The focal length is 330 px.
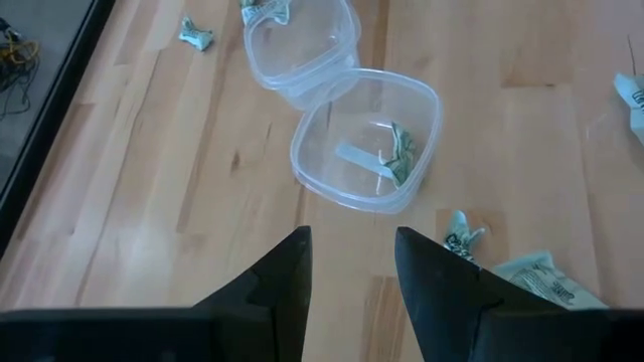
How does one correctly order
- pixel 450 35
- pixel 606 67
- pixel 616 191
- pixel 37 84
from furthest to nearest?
pixel 37 84 → pixel 450 35 → pixel 606 67 → pixel 616 191

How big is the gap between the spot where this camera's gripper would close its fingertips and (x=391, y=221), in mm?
124

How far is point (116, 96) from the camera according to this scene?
15.28 inches

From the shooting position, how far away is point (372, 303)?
213 millimetres

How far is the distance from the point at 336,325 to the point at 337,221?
7.1 centimetres

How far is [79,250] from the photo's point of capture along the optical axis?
0.318 metres

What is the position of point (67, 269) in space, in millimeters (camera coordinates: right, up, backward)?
(-250, -84, -314)

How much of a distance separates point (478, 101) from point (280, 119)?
162mm

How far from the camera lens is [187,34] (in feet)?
1.208

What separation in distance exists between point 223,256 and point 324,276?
0.087 metres

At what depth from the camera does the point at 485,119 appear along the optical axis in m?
0.231

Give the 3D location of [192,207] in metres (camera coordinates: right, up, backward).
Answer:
(-0.118, -0.021, -0.290)

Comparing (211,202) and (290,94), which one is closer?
(290,94)

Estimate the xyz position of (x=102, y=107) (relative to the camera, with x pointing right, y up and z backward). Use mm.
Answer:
(-269, 93, -389)

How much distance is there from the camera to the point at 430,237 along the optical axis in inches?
8.50

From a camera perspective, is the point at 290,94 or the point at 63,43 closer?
the point at 290,94

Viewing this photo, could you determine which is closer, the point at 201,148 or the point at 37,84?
the point at 201,148

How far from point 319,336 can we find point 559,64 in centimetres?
25.2

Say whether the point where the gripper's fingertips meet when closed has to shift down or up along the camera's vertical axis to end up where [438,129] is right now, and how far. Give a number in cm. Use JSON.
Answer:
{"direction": "up", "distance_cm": 6.0}

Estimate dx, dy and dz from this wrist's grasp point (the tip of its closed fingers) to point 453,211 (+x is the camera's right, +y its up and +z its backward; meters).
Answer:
(0.075, 0.001, -0.107)

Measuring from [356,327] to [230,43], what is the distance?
308mm

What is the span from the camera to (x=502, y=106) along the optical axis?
230 mm

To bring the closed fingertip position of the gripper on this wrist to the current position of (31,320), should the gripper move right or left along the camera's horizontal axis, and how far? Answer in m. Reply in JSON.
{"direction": "left", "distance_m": 0.042}

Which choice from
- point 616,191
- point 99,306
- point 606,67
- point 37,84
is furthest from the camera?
point 37,84

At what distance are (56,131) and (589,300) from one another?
0.543 meters

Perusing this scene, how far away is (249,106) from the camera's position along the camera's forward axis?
31.0 cm

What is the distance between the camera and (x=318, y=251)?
238 mm
